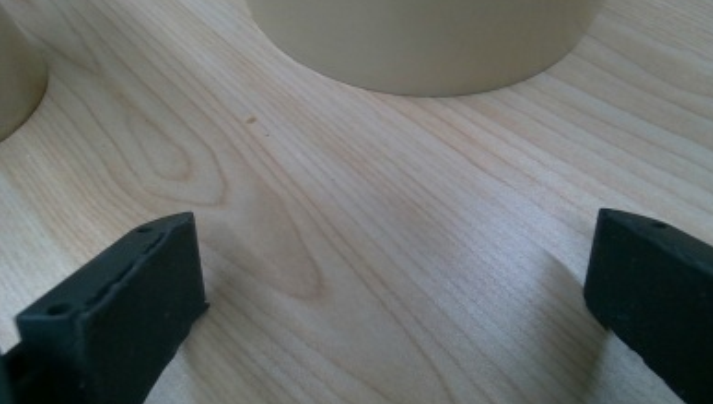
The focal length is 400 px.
<question>Tell me how far into the scene point (699,331) sits, measured from the camera. Give it in centimetres.</question>
<answer>It's 6.1 cm away.</answer>
<question>Determine the distance from point (710,87) to point (492,159). Give it in centimetres.</question>
<answer>7.8 cm or so.</answer>
<question>Point (649,351) and point (699,331): distance? Give it in centimetres.</question>
<answer>Roughly 1.1 cm in a straight line.</answer>
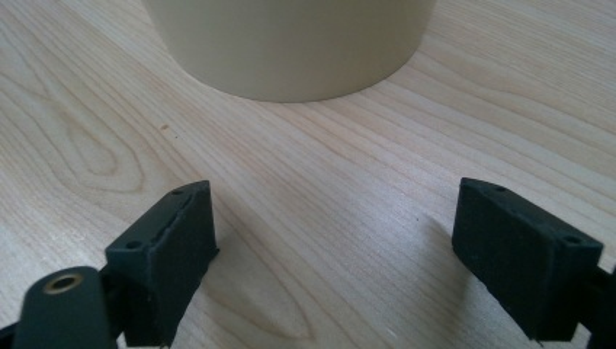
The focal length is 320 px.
<question>Tell me how far into the scene point (567,157) sits, measured from the camera. Give it in centimetres.</question>
<answer>It's 11.8 cm away.</answer>
<question>Determine the distance from point (45,54) to point (416,156). Give it in centimetres.</question>
<answer>17.1 cm or so.</answer>
<question>Point (448,96) and point (215,323): distance? Give it in centimetres.</question>
<answer>Roughly 12.2 cm in a straight line.</answer>
